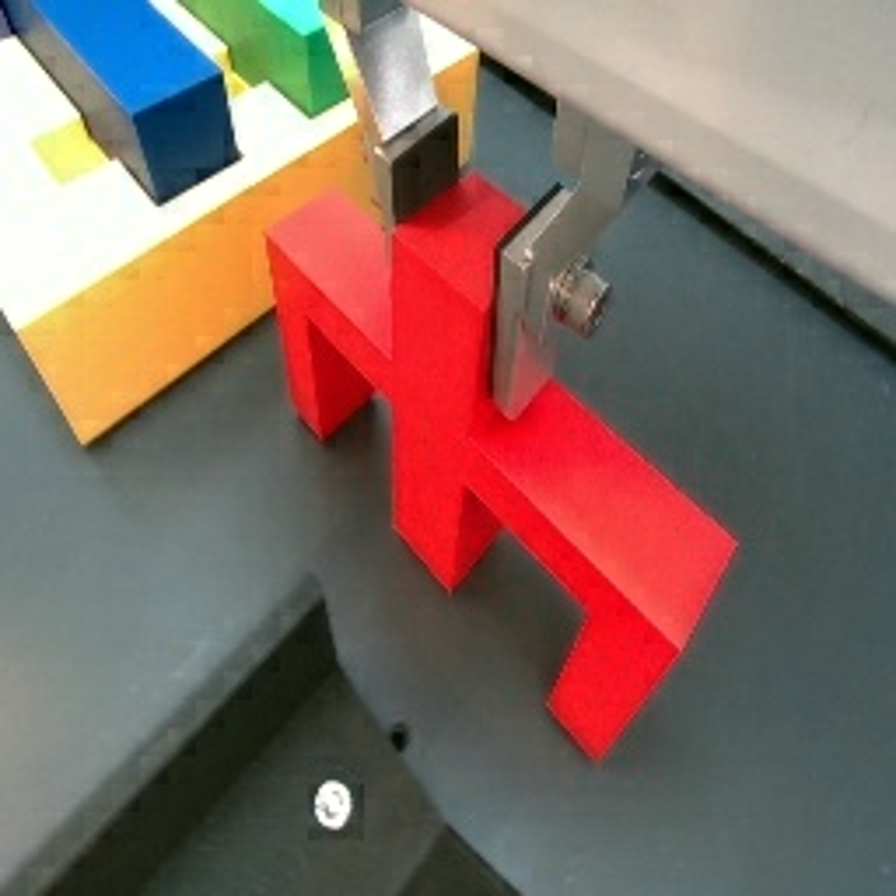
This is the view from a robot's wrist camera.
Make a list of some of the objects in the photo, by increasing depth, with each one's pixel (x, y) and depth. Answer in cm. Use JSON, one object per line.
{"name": "blue block", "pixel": [141, 89], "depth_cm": 19.6}
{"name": "green block", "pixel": [285, 43], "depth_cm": 23.2}

